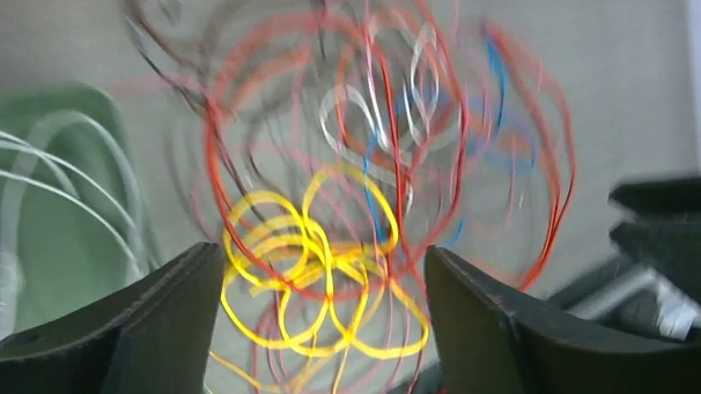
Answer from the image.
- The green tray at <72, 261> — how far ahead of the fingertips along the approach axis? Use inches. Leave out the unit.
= 1.5
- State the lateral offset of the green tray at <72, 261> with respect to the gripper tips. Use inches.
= left 4.9
